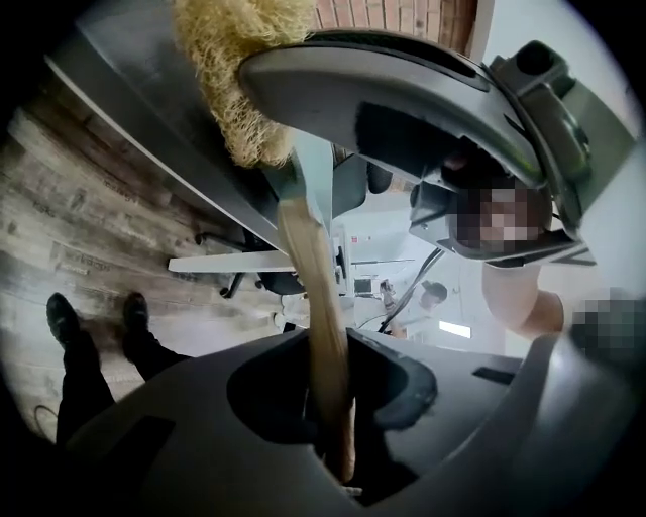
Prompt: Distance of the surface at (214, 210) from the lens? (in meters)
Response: 0.823 meters.

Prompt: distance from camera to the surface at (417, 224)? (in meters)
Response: 0.100 meters.

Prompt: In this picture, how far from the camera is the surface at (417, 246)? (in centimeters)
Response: 184.8 centimeters.

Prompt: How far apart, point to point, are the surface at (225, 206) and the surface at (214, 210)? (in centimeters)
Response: 99.4 centimeters.

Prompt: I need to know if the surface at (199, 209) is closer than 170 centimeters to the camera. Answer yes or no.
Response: Yes.

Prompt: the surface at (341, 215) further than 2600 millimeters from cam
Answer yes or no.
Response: No.

